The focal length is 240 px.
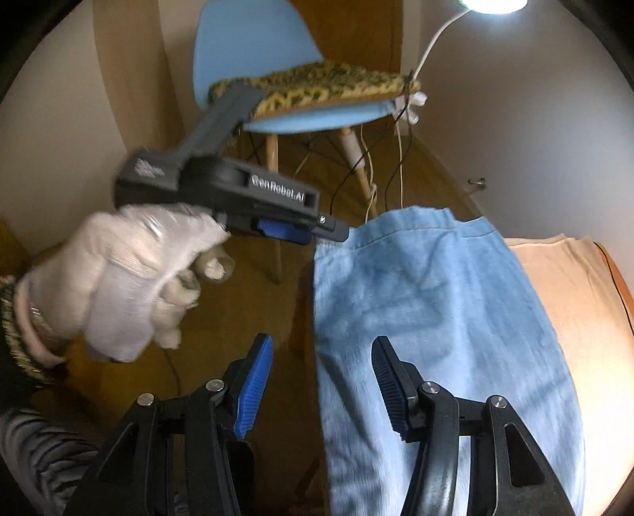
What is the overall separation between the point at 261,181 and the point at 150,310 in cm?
9.7

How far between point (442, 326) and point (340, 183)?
74.1cm

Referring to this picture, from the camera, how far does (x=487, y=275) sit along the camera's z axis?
20.1 centimetres

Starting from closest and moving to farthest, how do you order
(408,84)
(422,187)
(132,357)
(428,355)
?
(132,357) < (428,355) < (408,84) < (422,187)

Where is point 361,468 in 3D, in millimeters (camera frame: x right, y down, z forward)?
(27, 122, 114)

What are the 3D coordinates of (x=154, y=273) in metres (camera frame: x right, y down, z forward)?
(-0.089, 0.001, 0.112)

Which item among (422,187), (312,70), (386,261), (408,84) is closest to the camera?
(386,261)

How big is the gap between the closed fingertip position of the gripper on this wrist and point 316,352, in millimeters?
45

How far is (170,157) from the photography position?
0.348ft

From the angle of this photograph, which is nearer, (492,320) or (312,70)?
(492,320)

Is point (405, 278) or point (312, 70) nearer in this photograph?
point (405, 278)

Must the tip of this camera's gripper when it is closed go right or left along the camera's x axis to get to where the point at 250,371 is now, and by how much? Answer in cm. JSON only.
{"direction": "left", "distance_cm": 2.6}

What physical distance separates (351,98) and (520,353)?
0.398 metres

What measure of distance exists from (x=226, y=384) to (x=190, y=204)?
9.6 cm

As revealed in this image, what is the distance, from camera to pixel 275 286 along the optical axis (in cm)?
57.4

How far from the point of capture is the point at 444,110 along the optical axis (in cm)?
78.6

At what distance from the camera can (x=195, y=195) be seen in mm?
113

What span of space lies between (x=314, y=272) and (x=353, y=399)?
4.41 inches

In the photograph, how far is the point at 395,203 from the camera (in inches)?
30.50

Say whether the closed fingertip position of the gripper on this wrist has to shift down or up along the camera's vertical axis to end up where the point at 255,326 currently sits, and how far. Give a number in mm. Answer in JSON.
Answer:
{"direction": "down", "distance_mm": 81}

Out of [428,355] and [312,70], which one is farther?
[312,70]

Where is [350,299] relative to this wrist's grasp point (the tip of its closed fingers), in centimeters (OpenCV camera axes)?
(2.4, -1.5, 6.3)

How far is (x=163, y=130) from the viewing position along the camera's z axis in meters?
0.833

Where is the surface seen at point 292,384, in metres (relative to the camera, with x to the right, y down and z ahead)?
(-0.055, 0.244, 0.491)

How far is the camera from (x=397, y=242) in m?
0.214

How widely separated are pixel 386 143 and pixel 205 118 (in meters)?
1.175

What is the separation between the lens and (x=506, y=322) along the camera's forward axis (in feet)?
0.552
